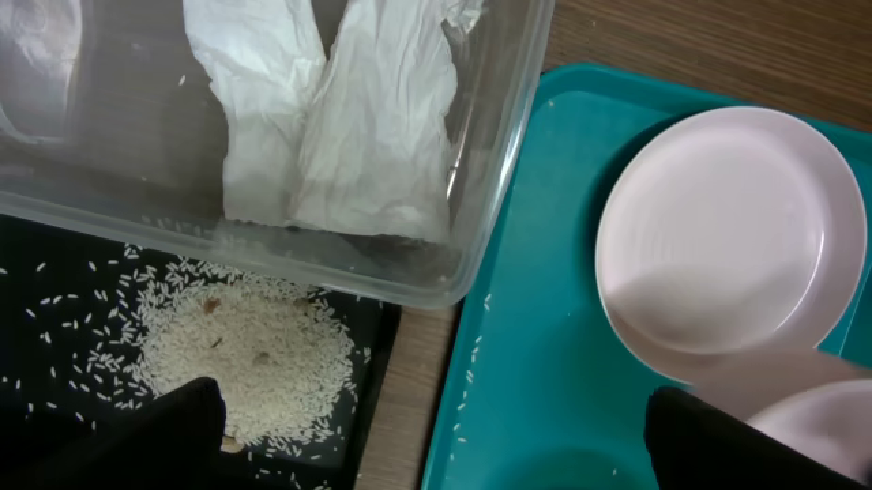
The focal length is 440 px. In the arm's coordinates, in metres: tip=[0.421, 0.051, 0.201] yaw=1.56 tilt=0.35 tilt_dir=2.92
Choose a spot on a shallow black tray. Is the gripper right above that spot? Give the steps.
Shallow black tray: pixel (34, 244)
Going straight down, the gripper lands at: (416, 295)
Offset right in the picture ~ -0.239 m
Offset up in the picture ~ 0.011 m
Picture right, in the arm's axes = (cos(yaw), sin(yaw)) = (cos(1.56), sin(1.56)) = (0.011, 1.000)
Picture up, in the arm's axes = (-sin(yaw), cos(yaw)) = (-1.000, 0.011)
Move = offset right * picture right + offset up * picture up = -0.239 * (0.011, 1.000) + 0.011 * (-1.000, 0.011) = (-0.014, -0.239) m
Goal = tip + move = (0.421, 0.051) + (-0.014, -0.239) = (0.407, -0.188) m
Distance to move = sqrt((-0.014)**2 + (-0.239)**2) = 0.239 m
Lined up (within 0.02 m)? 0.239 >= 0.02, so no
